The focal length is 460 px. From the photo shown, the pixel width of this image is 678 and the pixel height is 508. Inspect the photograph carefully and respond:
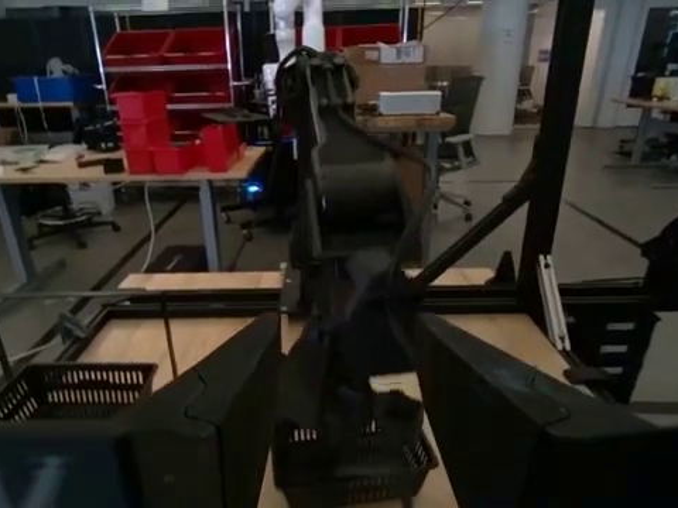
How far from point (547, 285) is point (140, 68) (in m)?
4.068

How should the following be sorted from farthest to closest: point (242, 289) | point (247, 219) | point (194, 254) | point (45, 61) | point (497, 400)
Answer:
point (45, 61)
point (247, 219)
point (194, 254)
point (242, 289)
point (497, 400)

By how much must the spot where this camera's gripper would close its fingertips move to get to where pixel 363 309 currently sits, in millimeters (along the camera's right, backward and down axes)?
(12, -196, 17)

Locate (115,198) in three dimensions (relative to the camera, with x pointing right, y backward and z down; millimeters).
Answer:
(-2188, -4336, -545)

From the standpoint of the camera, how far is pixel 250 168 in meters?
2.307

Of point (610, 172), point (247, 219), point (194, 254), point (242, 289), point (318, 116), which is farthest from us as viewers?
point (610, 172)

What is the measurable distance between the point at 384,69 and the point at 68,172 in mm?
1818

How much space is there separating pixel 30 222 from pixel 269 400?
431.7 centimetres

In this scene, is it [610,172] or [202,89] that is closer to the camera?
[202,89]

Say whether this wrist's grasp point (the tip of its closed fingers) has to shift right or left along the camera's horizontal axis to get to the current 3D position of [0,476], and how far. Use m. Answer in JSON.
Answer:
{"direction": "left", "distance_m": 0.030}

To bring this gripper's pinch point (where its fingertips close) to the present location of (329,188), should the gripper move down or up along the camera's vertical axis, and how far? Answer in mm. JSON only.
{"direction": "up", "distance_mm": 72}

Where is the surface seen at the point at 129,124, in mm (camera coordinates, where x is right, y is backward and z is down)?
(-1014, -2150, -624)

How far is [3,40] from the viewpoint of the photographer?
13.927ft

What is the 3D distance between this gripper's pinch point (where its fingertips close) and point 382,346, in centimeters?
20.7

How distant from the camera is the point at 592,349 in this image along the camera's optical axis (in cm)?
85.1

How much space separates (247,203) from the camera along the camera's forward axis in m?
3.691

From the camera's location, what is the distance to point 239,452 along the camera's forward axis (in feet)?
0.218

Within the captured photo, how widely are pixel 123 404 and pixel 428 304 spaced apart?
1.737ft

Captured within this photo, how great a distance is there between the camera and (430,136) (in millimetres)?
2540

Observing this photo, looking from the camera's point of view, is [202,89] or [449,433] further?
[202,89]

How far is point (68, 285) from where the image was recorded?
2792 millimetres

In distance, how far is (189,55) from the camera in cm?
398.3

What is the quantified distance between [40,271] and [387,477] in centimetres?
323.7

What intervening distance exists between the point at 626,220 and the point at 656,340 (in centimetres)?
165.4

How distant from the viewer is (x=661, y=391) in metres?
2.002

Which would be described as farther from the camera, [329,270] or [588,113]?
[588,113]

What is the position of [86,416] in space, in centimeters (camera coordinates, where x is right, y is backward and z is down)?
(-29.3, -51.1, 19.0)
